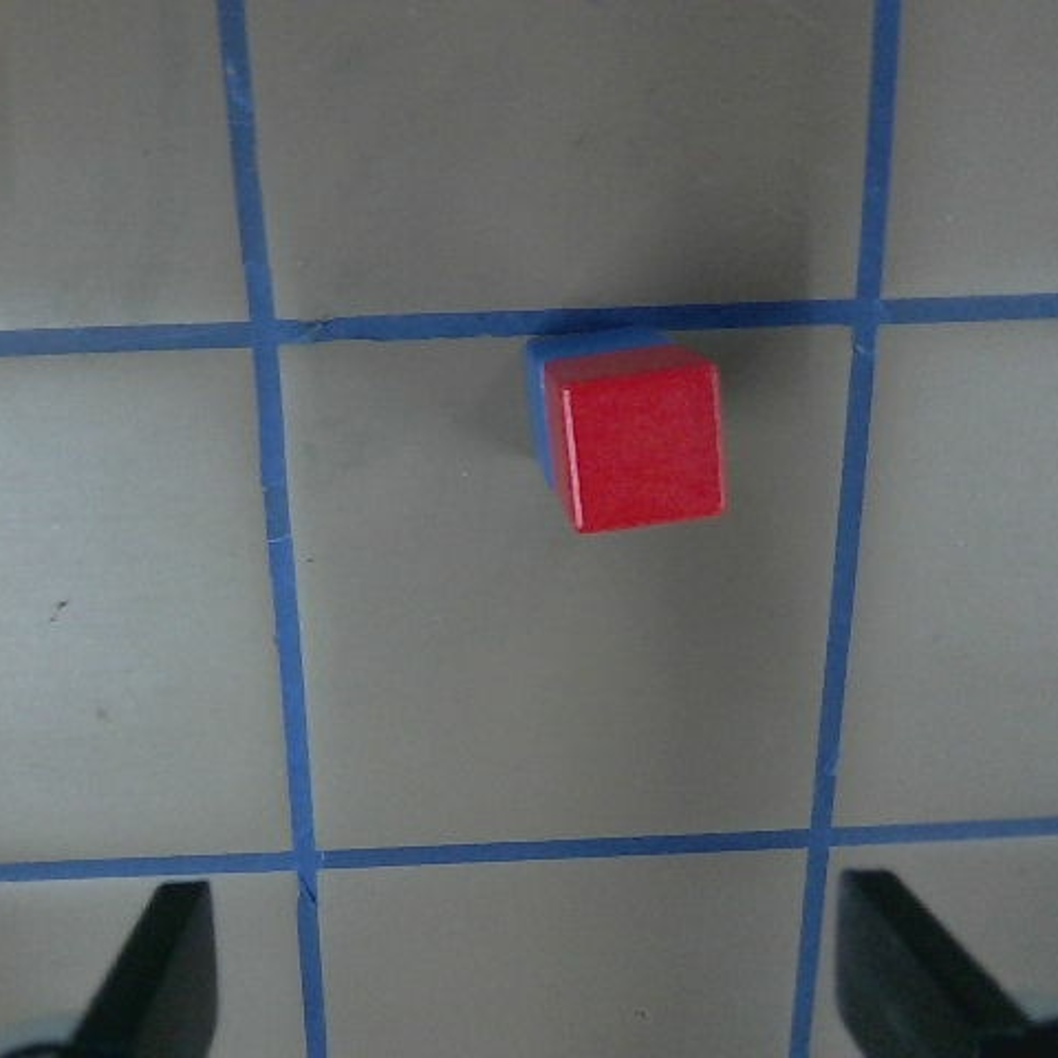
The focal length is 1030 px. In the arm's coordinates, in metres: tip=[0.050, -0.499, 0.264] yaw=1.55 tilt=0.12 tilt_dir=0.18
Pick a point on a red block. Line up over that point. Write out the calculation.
Red block: at (638, 413)
Where the gripper would land: (456, 519)
Error right in the image ≈ 0.053 m
Error up in the image ≈ 0.054 m
Image right, in the arm's axes = (cos(yaw), sin(yaw)) = (cos(1.55), sin(1.55)) = (0.021, 1.000)
Image up, in the arm's axes = (-sin(yaw), cos(yaw)) = (-1.000, 0.021)
Move = error right · image right + error up · image up = 0.053 · (0.021, 1.000) + 0.054 · (-1.000, 0.021) = (-0.053, 0.054) m
Goal = tip + move = (0.050, -0.499) + (-0.053, 0.054) = (-0.003, -0.445) m
Length of the move = √((-0.053)² + 0.054²) = 0.076 m
Lined up before moving (within 0.02 m)? 0.076 ≥ 0.02, so no
